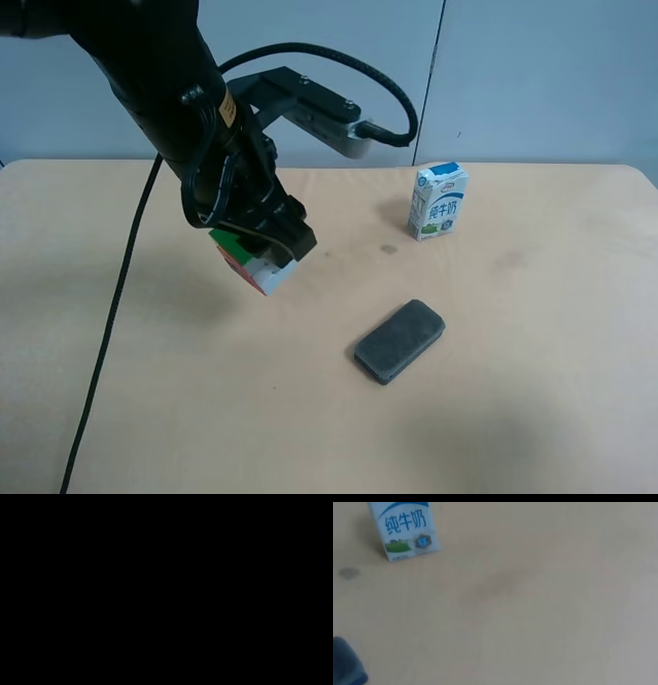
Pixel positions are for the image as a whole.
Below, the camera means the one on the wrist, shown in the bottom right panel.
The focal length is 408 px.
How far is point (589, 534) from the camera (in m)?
0.54
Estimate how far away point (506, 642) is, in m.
0.44
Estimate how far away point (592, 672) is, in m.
0.42
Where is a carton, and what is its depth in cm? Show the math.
Pixel: (399, 512)
Endpoints: (373, 516), (428, 502)
Apparent size = √((428 - 373)² + (516 - 502)²) = 57 px
Real size ≈ 6.3 cm
Depth = focal length · real size / apparent size = 408 · 6.3 / 57 = 45.1 cm
